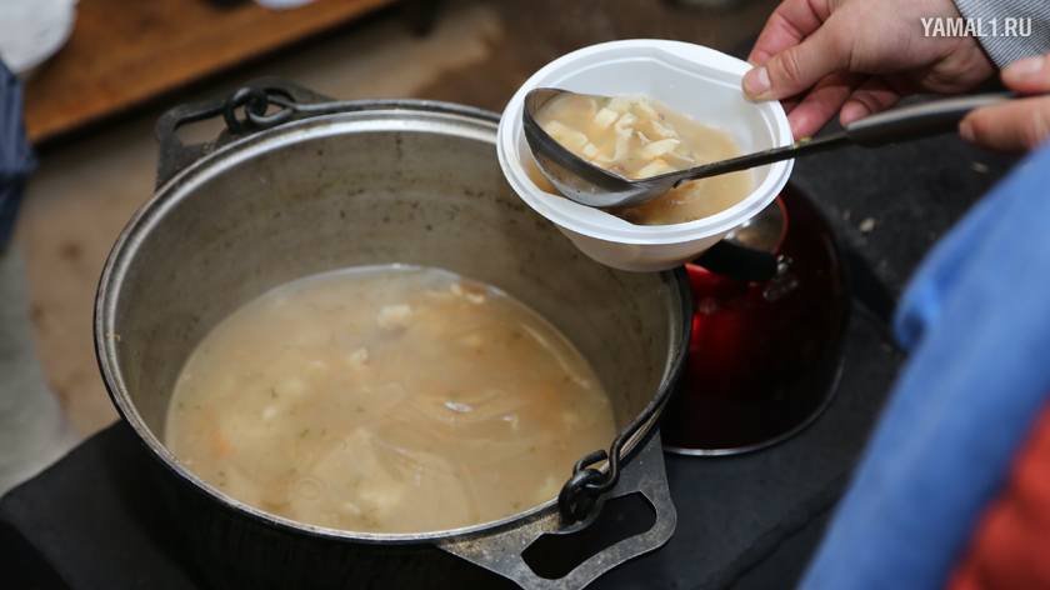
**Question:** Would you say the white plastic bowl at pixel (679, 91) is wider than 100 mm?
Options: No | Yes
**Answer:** Yes

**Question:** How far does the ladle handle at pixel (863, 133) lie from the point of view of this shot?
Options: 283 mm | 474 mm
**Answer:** 474 mm

